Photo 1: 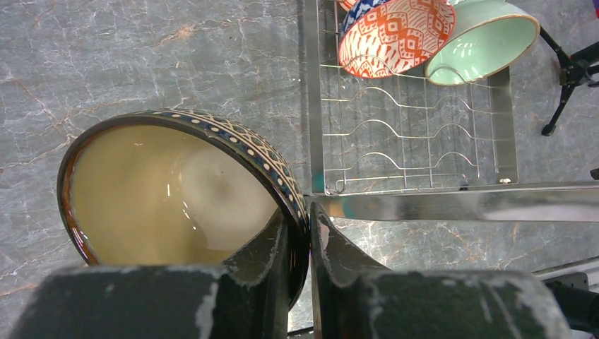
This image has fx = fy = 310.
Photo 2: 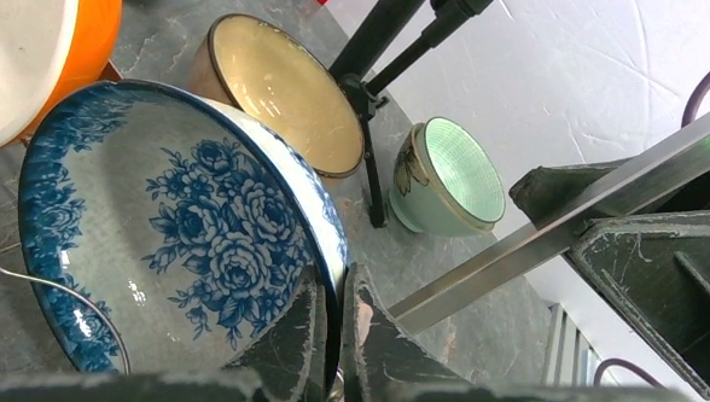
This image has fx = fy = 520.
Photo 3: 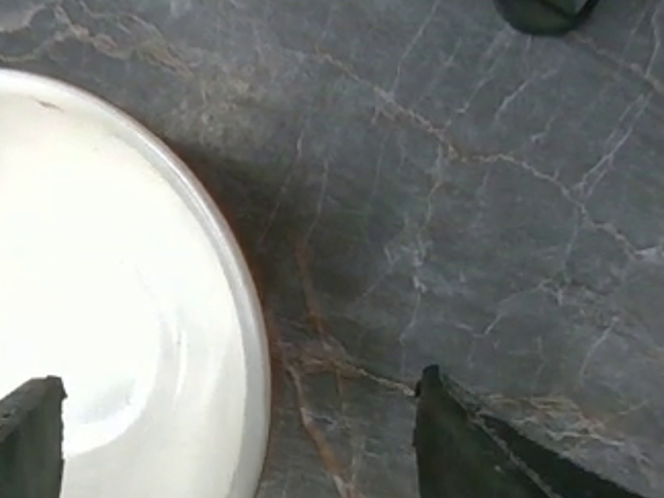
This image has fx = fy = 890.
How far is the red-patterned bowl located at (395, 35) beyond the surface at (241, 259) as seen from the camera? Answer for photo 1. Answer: 26.3 centimetres
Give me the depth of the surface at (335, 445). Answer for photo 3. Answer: 20.8 centimetres
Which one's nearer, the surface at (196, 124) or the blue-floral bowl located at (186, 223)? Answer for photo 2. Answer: the surface at (196, 124)
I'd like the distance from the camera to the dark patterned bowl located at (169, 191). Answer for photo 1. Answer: 17.0 centimetres
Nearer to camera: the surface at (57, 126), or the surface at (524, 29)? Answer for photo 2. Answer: the surface at (57, 126)
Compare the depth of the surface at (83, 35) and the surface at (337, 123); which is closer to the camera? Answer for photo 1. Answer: the surface at (83, 35)
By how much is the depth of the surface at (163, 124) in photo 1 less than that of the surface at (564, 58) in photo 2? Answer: 48.8 centimetres
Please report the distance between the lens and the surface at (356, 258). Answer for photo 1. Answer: 8.0 centimetres
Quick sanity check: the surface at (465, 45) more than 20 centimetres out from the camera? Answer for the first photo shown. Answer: yes
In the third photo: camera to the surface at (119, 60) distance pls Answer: 21.5 centimetres
